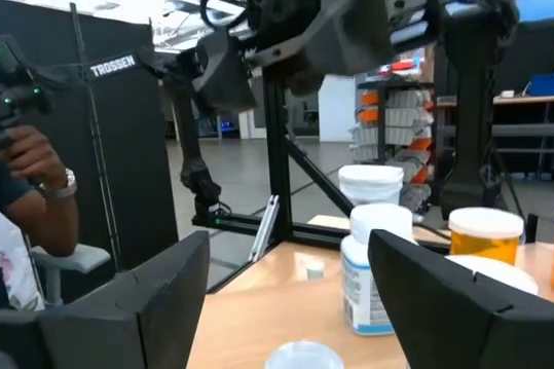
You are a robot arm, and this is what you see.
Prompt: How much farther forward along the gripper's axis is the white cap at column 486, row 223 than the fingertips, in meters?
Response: 0.11

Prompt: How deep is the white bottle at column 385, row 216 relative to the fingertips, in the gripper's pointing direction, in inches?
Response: 4

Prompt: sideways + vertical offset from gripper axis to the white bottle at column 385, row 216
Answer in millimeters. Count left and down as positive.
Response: [-73, 37]

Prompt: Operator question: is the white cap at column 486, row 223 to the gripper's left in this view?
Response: nope

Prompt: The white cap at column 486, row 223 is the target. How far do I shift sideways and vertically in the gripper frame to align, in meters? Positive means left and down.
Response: [-0.15, 0.05]

